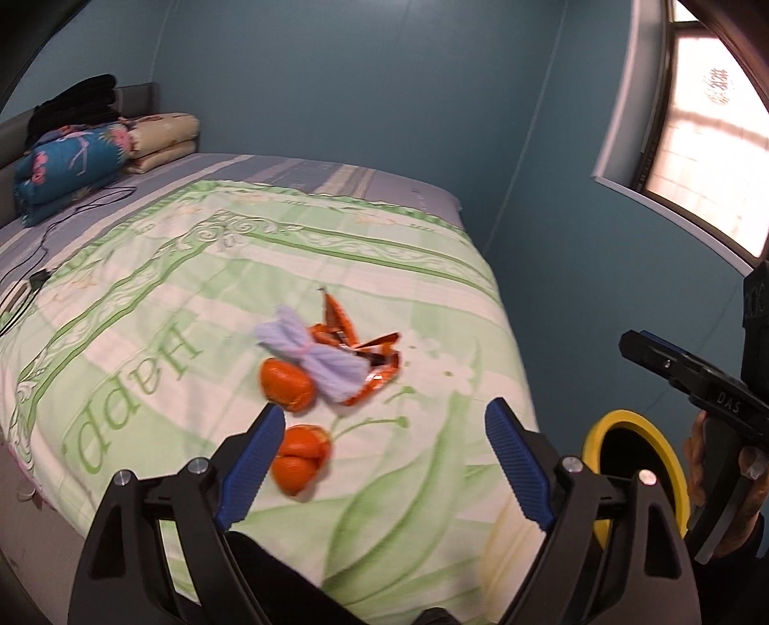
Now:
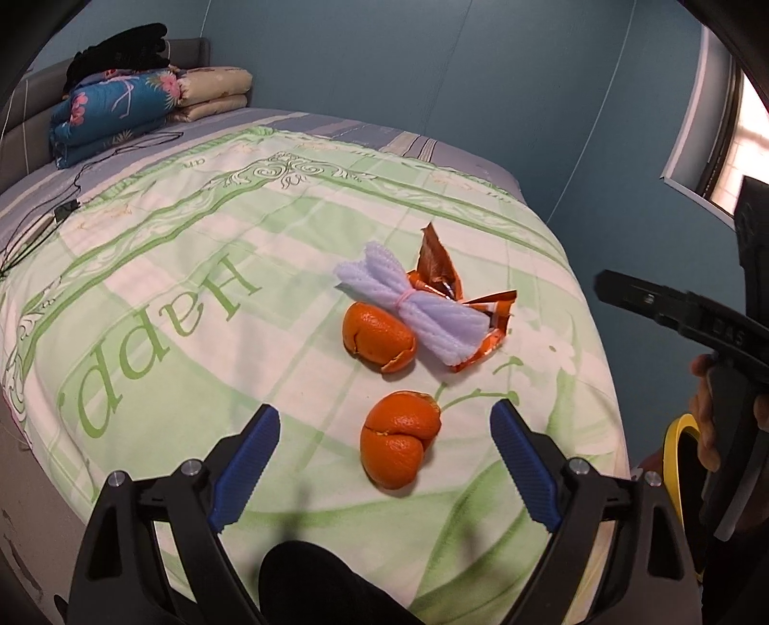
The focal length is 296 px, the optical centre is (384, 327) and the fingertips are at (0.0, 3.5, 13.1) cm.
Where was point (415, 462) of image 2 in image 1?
[302, 476]
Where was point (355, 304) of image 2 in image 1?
[267, 360]
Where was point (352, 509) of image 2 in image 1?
[268, 511]
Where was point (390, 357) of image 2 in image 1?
[291, 400]
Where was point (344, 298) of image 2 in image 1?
[263, 353]
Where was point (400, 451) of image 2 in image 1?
[288, 468]
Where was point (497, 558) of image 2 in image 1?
[387, 551]
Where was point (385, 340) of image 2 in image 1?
[287, 387]
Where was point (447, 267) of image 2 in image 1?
[341, 319]
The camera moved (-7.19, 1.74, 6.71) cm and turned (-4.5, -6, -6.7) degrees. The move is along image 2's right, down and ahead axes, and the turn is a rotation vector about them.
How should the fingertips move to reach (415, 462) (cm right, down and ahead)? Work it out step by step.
In image 1: (302, 476)
Lens distortion: too large to triangulate
Depth by eye ≈ 15.3 cm
Right of the camera ≈ 1.8 cm
Down from the camera ≈ 7.6 cm
From the fingertips = (right, down, depth) - fingertips = (1.8, 7.6, 15.3) - (0.0, 3.5, 13.1) = (1.8, 4.1, 2.2) cm
Is that point where the fingertips would close? no
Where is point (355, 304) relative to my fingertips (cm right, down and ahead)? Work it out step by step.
In image 1: (267, 360)
Lens distortion: too large to triangulate
Depth by eye ≈ 23.6 cm
Right of the camera = (x - centre x) * depth / focal length = (355 - 384) * 23.6 / 296 = -2.3 cm
Down from the camera = (y - centre y) * depth / focal length = (304 - 327) * 23.6 / 296 = -1.8 cm
From the fingertips = (right, down, depth) - fingertips = (-2.3, -1.8, 23.6) - (0.0, 3.5, 13.1) = (-2.3, -5.3, 10.5) cm
Is that point where the fingertips would close? no
